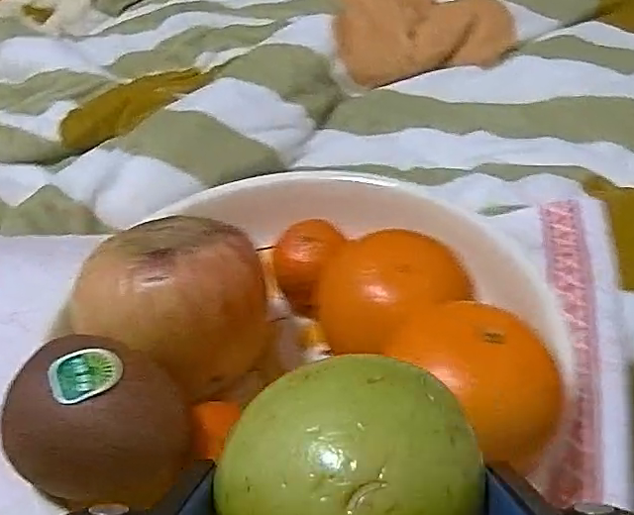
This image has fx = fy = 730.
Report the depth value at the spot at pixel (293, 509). Around 11.4cm.
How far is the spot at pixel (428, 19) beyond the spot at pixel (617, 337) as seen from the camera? by 55.7cm
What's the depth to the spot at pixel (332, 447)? Close to 11.7cm.
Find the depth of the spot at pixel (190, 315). I'd estimate 23.9cm.
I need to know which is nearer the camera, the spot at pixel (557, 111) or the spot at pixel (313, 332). the spot at pixel (313, 332)
